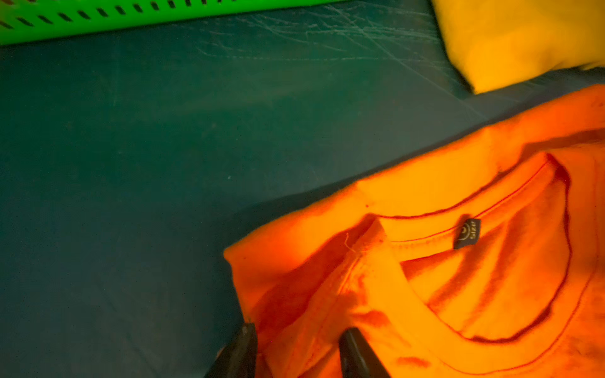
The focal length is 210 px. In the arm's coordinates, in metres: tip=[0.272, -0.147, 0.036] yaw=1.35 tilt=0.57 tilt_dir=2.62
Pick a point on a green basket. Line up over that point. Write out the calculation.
Green basket: at (70, 22)
Spot straight below the gripper: (300, 316)
Error right in the picture: about -0.104 m
Error up in the picture: about 0.126 m
Picture right, in the arm's axes = (cos(yaw), sin(yaw)) = (cos(1.35), sin(1.35)) = (0.219, 0.976)
Picture up, in the arm's axes = (-sin(yaw), cos(yaw)) = (-0.976, 0.219)
Move = error right * picture right + error up * picture up = -0.104 * (0.219, 0.976) + 0.126 * (-0.976, 0.219) = (-0.146, -0.074) m
New position = tip + move = (0.272, -0.147) + (-0.146, -0.074) = (0.126, -0.221) m
Distance to move = sqrt((-0.146)^2 + (-0.074)^2) = 0.164 m
Lined up already (within 0.02 m)? 0.164 >= 0.02, so no
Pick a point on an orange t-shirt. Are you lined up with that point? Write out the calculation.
Orange t-shirt: at (496, 307)
Spot straight below the gripper: (300, 316)
Error right in the picture: about 0.123 m
Error up in the picture: about -0.011 m, after correcting for the viewing angle (in raw pixels, the point is above the landing spot)
Picture right, in the arm's axes = (cos(yaw), sin(yaw)) = (cos(1.35), sin(1.35)) = (0.219, 0.976)
Picture up, in the arm's axes = (-sin(yaw), cos(yaw)) = (-0.976, 0.219)
Move = error right * picture right + error up * picture up = 0.123 * (0.219, 0.976) + (-0.011) * (-0.976, 0.219) = (0.038, 0.118) m
New position = tip + move = (0.272, -0.147) + (0.038, 0.118) = (0.310, -0.029) m
Distance to move = sqrt(0.038^2 + 0.118^2) = 0.124 m
Lined up (within 0.02 m)? 0.124 >= 0.02, so no
